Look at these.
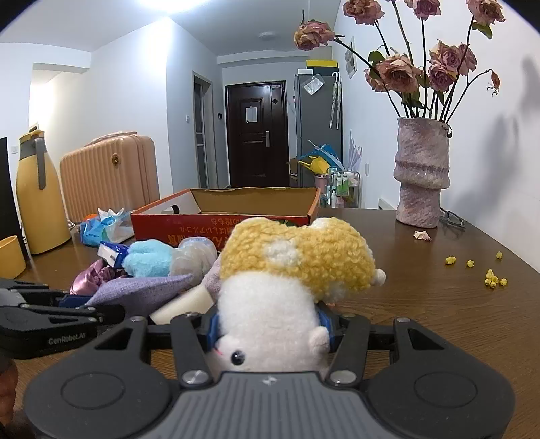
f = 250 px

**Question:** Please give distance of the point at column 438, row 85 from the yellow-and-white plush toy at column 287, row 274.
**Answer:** 0.47 m

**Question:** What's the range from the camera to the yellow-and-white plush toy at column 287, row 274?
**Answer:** 0.12 m

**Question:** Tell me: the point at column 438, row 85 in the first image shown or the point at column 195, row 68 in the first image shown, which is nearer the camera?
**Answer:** The point at column 438, row 85 in the first image shown

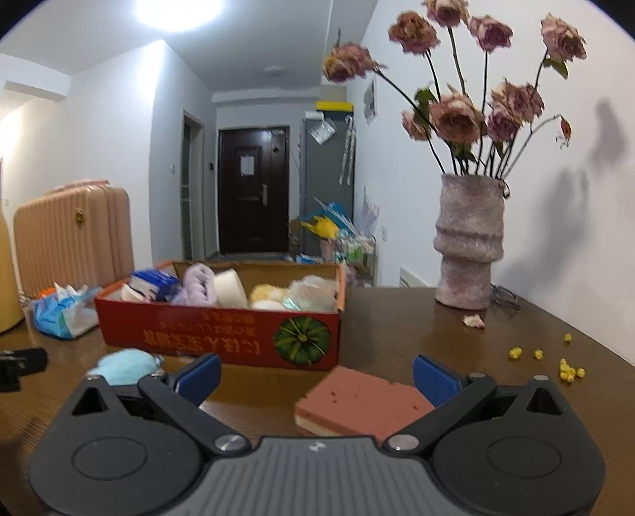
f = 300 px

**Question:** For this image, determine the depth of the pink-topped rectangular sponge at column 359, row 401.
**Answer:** 0.22 m

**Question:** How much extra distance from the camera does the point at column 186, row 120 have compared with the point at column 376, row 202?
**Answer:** 1.03 m

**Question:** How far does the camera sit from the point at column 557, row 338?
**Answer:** 0.36 m

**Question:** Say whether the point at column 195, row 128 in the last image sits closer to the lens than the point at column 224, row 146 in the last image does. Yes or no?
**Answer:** Yes

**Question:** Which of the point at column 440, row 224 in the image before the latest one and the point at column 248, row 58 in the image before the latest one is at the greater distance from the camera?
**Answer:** The point at column 248, row 58 in the image before the latest one

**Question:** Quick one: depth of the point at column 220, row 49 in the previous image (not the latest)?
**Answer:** 3.69 m

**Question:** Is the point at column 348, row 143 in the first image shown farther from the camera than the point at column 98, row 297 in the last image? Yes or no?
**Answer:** Yes

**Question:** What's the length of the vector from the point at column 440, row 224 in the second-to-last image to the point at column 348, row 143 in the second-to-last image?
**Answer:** 2.20 m

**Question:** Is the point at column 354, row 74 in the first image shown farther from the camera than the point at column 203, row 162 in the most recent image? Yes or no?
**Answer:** No

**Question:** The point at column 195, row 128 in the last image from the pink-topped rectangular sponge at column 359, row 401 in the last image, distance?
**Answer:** 4.33 m

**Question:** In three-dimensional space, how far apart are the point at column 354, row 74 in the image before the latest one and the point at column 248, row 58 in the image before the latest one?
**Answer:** 2.90 m

